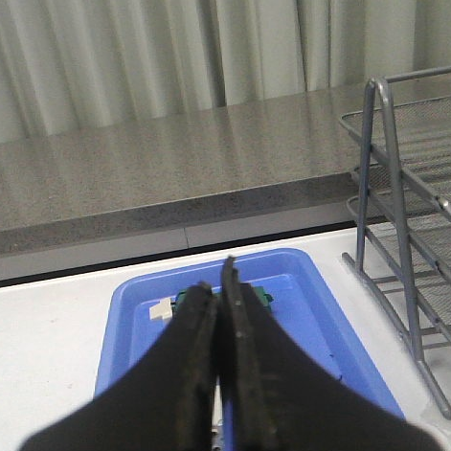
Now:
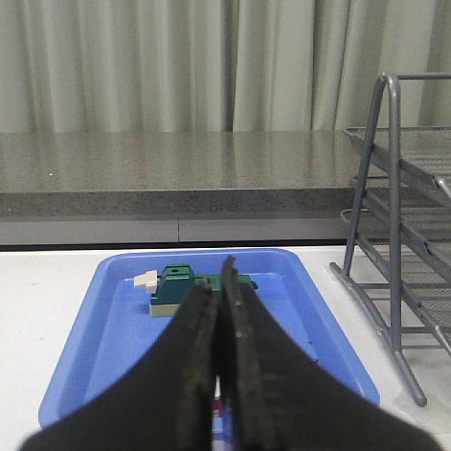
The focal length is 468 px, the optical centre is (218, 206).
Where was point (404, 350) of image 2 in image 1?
[426, 353]
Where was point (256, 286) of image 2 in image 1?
[271, 298]
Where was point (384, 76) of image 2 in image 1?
[373, 81]
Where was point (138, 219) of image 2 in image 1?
[144, 233]
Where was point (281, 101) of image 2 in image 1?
[272, 69]
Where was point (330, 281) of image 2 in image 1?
[344, 275]
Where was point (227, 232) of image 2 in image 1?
[235, 231]
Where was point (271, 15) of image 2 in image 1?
out of view
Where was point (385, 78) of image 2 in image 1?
[374, 83]
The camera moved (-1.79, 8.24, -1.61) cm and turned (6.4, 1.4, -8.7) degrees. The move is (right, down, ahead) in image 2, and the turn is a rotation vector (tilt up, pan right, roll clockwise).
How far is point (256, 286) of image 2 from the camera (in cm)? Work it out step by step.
Match in image 1: (271, 298)
Lens distortion: small
Without the rotation = (271, 298) rotated by (-6.4, -1.4, 8.7) degrees = (242, 360)
Disparity in y = 360 - 286 = 74 px
Pixels from centre = 360 - 206 = 154 px
Depth = (focal length * move down - pixels from centre * move ahead) / disparity = (468 * 8.24 - 154 * (-1.61)) / 74 = (3856.32 - (-247.94)) / 74 = 4104.26 / 74 = 55.5 cm
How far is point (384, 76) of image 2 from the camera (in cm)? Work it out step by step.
Match in image 1: (373, 81)
Lens distortion: small
Without the rotation = (373, 81) rotated by (-6.4, -1.4, 8.7) degrees = (370, 159)
Disparity in y = 159 - 76 = 83 px
Pixels from centre = 159 - 206 = -47 px
Depth = (focal length * move down - pixels from centre * move ahead) / disparity = (468 * 8.24 - (-47) * (-1.61)) / 83 = (3856.32 - 75.67) / 83 = 3780.65 / 83 = 45.6 cm
